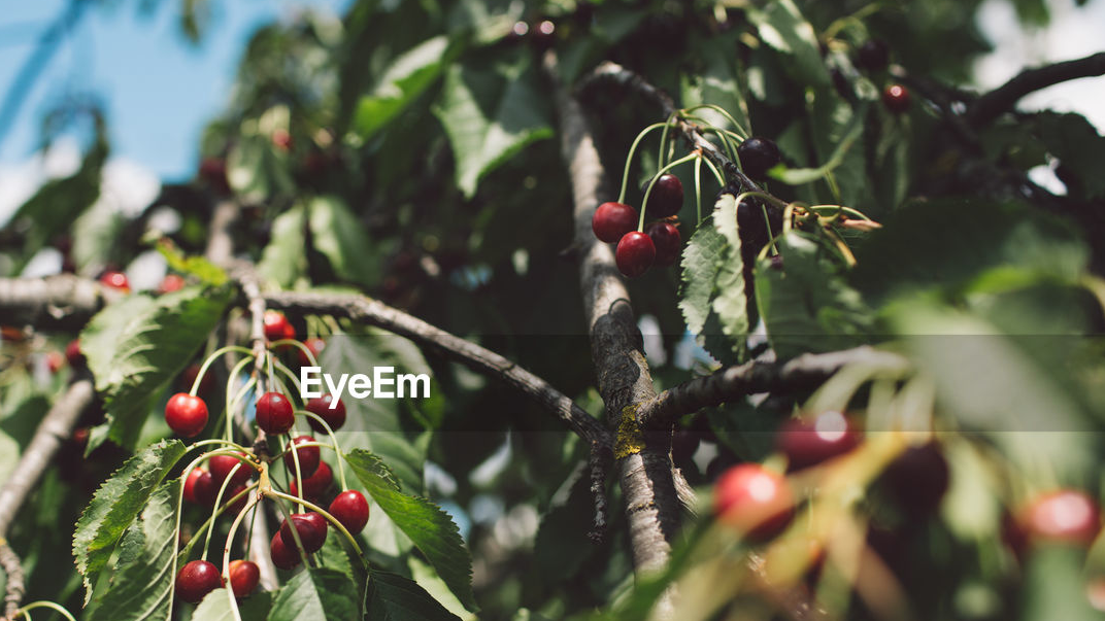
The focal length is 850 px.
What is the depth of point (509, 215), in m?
0.558
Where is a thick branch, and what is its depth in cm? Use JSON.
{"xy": [618, 353], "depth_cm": 33.5}
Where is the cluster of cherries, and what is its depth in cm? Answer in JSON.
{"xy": [919, 495], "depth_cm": 20.3}
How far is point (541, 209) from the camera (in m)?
0.551
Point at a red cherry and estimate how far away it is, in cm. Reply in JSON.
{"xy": [816, 440], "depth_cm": 21.6}
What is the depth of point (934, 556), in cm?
22.0
